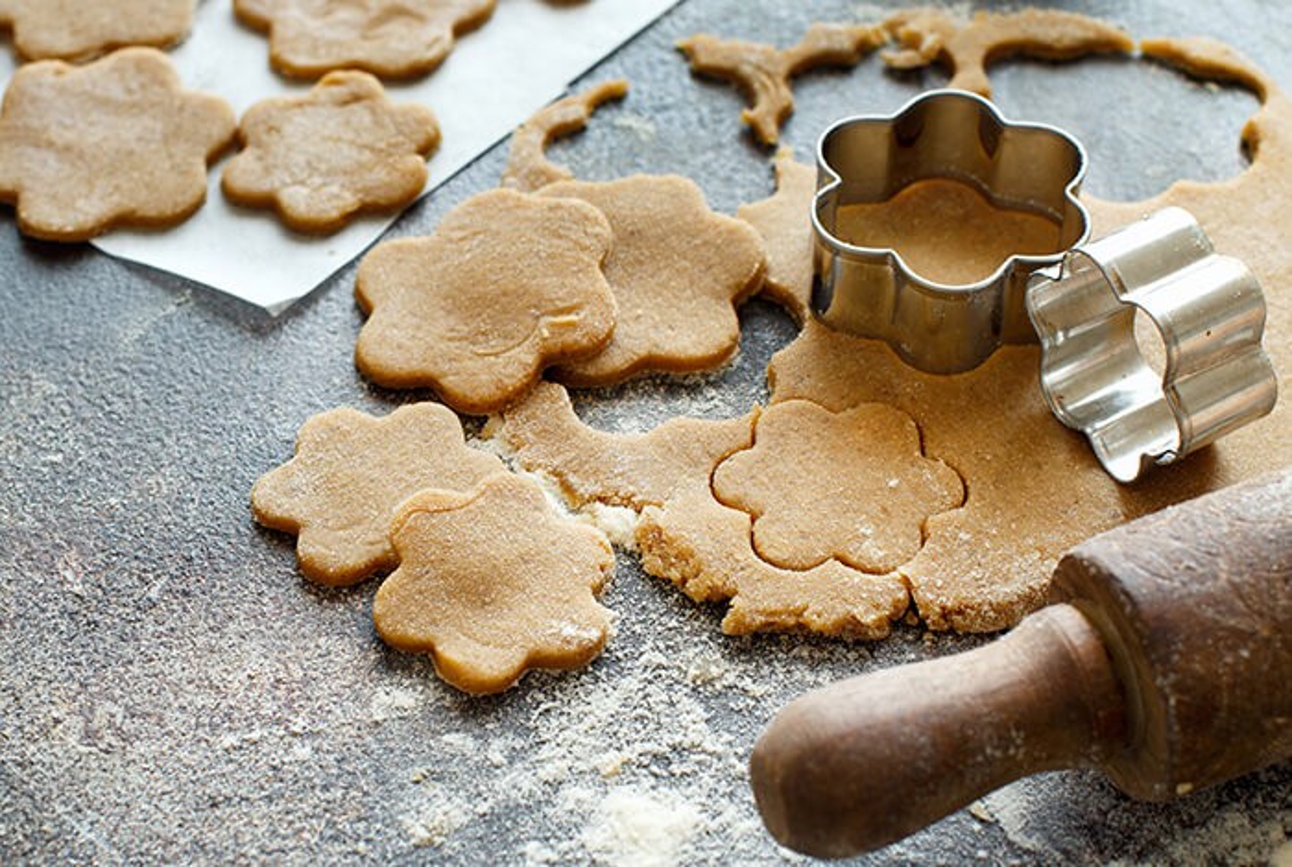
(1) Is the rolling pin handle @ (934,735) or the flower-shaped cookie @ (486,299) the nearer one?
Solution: the rolling pin handle
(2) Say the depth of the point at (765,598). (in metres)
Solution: 0.534 metres
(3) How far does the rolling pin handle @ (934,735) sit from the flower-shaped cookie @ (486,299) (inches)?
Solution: 7.7 inches
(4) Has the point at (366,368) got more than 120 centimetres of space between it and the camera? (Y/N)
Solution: N
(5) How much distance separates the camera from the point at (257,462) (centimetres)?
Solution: 57.5 centimetres
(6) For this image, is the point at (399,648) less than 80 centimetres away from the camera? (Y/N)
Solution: Y
